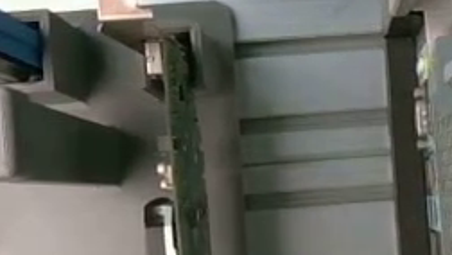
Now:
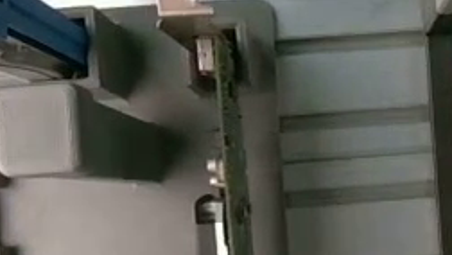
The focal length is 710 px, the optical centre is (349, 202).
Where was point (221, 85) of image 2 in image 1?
[170, 88]
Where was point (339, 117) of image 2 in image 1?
[301, 120]
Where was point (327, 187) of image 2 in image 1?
[288, 190]
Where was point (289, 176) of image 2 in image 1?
[249, 179]
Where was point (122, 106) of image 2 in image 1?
[77, 109]
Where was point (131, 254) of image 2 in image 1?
out of view
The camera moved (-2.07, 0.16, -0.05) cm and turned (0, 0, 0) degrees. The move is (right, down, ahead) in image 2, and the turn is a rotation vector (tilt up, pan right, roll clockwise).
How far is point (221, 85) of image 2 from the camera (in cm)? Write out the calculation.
Same point in image 1: (170, 88)
Lens distortion: small
With the camera's turn undone = (170, 88) rotated by (0, 0, 0) degrees = (170, 88)
Parallax in x = 170 - 221 = -51 px
Pixels from centre = 170 - 349 = -179 px
Depth = (focal length * move right - pixels from centre * move ahead) / parallax = (710 * (-2.07) - (-179) * (-0.05)) / (-51) = (-1469.7 - 8.95) / (-51) = -1478.65 / (-51) = 29.0 cm
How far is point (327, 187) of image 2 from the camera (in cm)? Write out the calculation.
Same point in image 1: (288, 190)
Lens distortion: small
With the camera's turn undone = (288, 190) rotated by (0, 0, 0) degrees = (288, 190)
Parallax in x = 288 - 327 = -39 px
Pixels from centre = 288 - 349 = -61 px
Depth = (focal length * move right - pixels from centre * move ahead) / parallax = (710 * (-2.07) - (-61) * (-0.05)) / (-39) = (-1469.7 - 3.05) / (-39) = -1472.75 / (-39) = 37.8 cm
